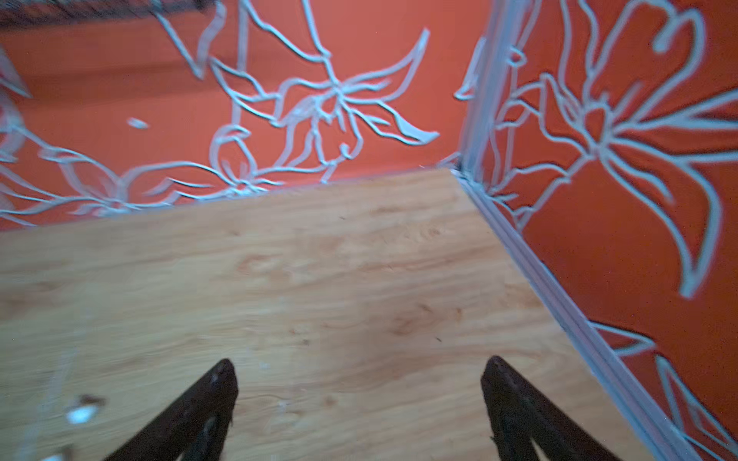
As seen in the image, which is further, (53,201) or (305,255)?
(53,201)

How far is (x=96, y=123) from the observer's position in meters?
0.404

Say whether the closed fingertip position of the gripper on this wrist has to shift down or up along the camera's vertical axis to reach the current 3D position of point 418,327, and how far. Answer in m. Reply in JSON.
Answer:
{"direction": "down", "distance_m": 0.062}

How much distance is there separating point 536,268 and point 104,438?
1.804 feet

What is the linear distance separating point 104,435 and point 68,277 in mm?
246

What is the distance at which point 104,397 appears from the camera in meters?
0.263

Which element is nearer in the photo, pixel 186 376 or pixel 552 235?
pixel 186 376

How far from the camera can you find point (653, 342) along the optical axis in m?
0.271

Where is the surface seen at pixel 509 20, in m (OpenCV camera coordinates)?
(0.223, -0.282, 0.385)

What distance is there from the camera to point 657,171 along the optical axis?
0.249m

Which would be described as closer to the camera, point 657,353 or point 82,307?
point 657,353

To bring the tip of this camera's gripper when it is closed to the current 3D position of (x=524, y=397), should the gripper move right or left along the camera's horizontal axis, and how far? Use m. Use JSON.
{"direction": "right", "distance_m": 0.047}

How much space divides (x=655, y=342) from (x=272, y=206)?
1.702 feet

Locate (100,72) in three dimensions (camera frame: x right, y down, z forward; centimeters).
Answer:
(-36.8, -19.9, 36.4)

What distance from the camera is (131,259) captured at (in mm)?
387

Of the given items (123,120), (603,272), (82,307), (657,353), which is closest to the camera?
(657,353)

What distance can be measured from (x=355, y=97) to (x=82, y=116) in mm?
422

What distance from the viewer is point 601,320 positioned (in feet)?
1.057

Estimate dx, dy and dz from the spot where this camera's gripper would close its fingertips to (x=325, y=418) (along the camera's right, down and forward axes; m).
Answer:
(-0.032, 0.121, 0.148)

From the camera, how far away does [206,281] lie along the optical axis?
0.355 meters

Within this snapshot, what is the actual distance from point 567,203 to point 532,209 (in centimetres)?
6.3

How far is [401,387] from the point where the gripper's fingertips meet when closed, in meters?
0.197

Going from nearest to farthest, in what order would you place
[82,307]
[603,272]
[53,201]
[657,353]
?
[657,353] < [603,272] < [82,307] < [53,201]

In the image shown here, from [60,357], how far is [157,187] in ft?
0.930

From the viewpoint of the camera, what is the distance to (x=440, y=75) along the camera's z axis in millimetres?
441

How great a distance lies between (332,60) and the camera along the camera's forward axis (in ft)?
1.315

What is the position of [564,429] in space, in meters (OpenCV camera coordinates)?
(0.048, 0.046, 0.061)
